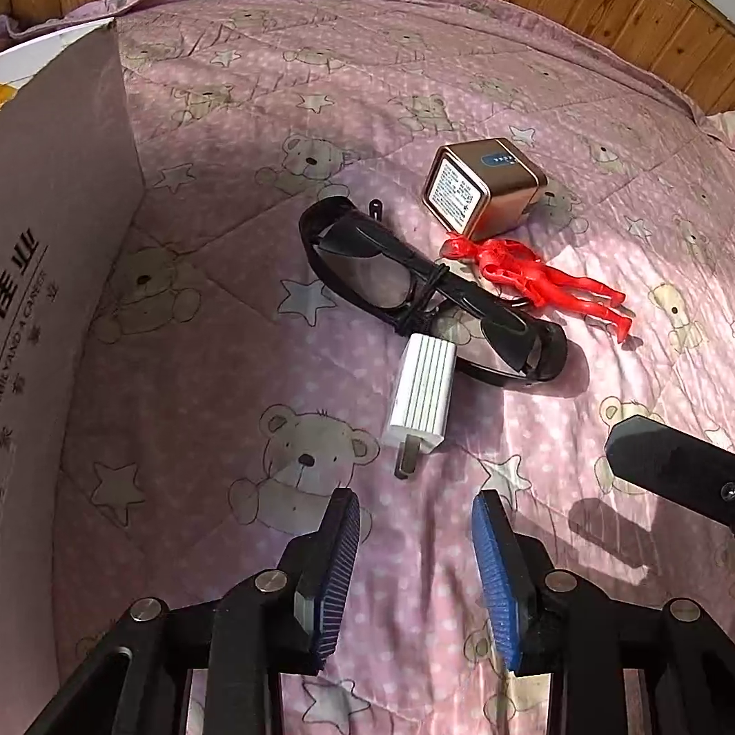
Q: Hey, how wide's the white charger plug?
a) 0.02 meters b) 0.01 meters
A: a) 0.02 meters
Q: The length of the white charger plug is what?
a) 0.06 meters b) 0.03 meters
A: a) 0.06 meters
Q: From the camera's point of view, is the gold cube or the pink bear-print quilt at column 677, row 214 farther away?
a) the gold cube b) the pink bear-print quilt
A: b) the pink bear-print quilt
